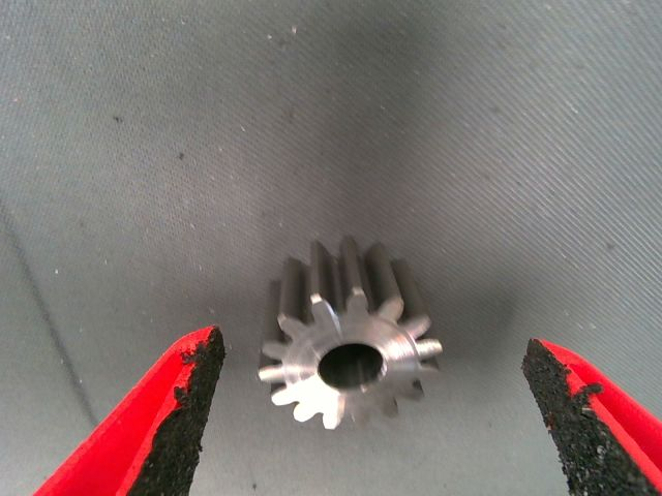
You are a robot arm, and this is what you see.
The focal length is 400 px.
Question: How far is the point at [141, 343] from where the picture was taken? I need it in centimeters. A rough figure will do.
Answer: Around 11 cm

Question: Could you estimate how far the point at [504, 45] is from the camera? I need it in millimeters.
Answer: Around 82 mm

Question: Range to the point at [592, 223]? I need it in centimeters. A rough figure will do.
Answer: Around 10 cm

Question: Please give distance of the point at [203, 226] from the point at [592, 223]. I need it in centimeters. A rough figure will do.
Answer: Around 10 cm

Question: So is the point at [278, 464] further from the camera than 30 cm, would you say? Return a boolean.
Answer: False

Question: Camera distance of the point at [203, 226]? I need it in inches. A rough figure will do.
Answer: Around 4 in

